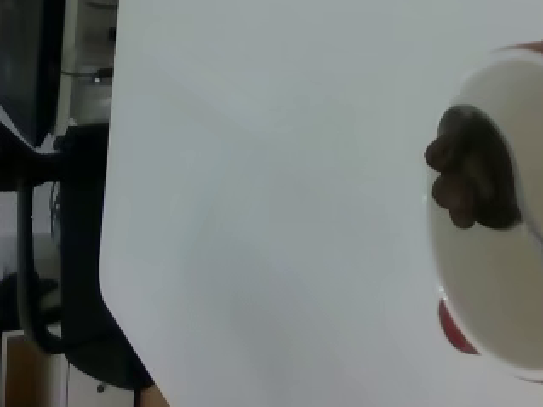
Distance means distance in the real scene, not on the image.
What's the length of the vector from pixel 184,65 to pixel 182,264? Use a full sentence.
Pixel 182,264 lies at a distance from pixel 184,65 of about 5.3 inches.
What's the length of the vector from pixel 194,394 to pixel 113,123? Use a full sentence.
Pixel 113,123 lies at a distance from pixel 194,394 of about 9.6 inches.
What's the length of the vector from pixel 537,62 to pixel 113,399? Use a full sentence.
Pixel 113,399 lies at a distance from pixel 537,62 of about 98.1 inches.
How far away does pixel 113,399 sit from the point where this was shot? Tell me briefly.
The depth of pixel 113,399 is 103.6 inches.
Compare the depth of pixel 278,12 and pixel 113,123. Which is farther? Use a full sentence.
Between pixel 278,12 and pixel 113,123, the object deeper in the scene is pixel 113,123.
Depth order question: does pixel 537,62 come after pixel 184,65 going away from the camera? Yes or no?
no
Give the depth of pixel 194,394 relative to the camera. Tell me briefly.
In camera coordinates, pixel 194,394 has a depth of 27.2 inches.
